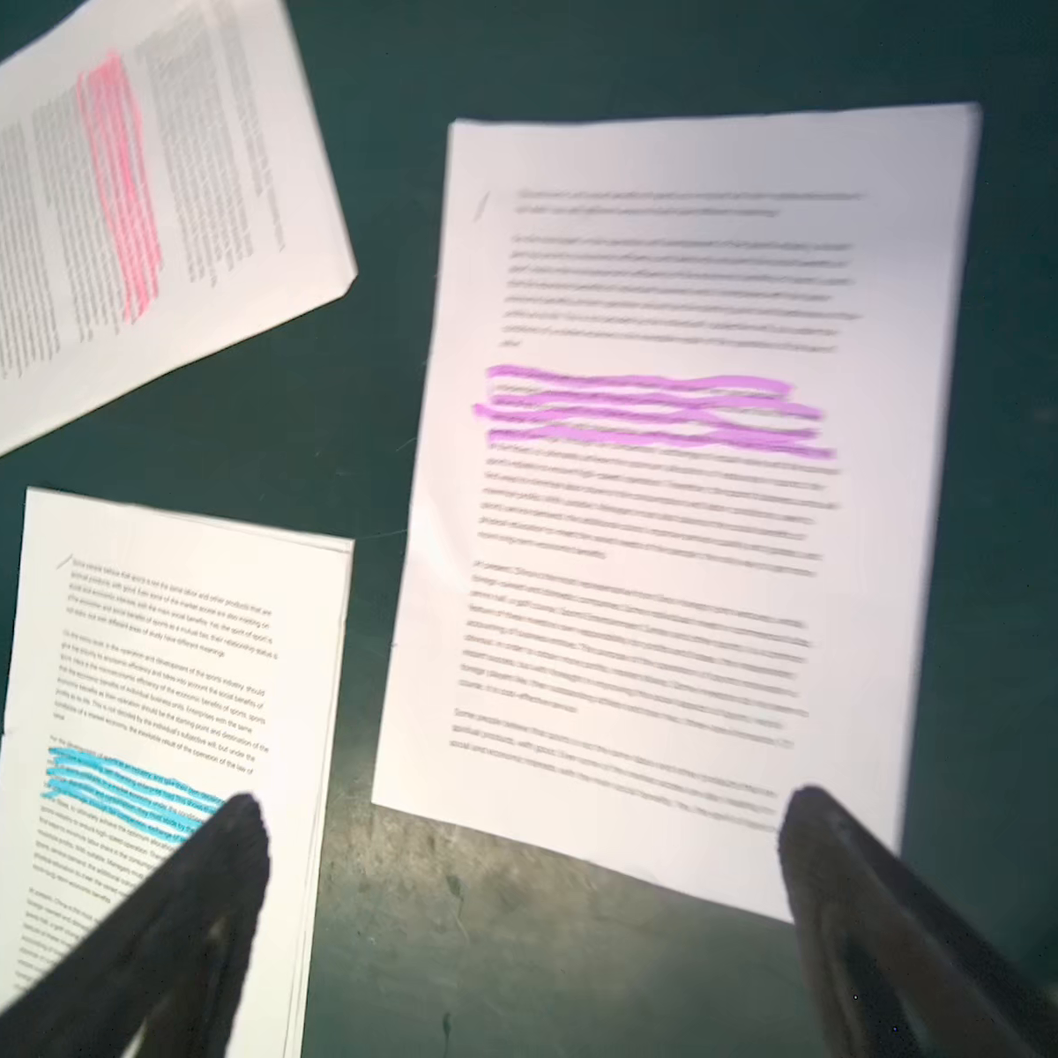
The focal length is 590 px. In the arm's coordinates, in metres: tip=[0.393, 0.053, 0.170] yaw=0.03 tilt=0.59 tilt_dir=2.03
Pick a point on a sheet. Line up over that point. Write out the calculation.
Sheet: at (667, 575)
Where the gripper would land: (620, 648)
Gap right in the picture: about 0.020 m
Gap up in the picture: about 0.030 m
Picture right, in the arm's axes = (cos(yaw), sin(yaw)) = (cos(0.03), sin(0.03)) = (1.000, 0.030)
Picture up, in the arm's axes = (-sin(yaw), cos(yaw)) = (-0.030, 1.000)
Move = gap right * picture right + gap up * picture up = 0.020 * (1.000, 0.030) + 0.030 * (-0.030, 1.000) = (0.019, 0.031) m
Goal = tip + move = (0.393, 0.053) + (0.019, 0.031) = (0.412, 0.084) m
Length of the move = sqrt(0.019^2 + 0.031^2) = 0.036 m
Lined up to begin with (within 0.02 m)? 0.036 >= 0.02, so no
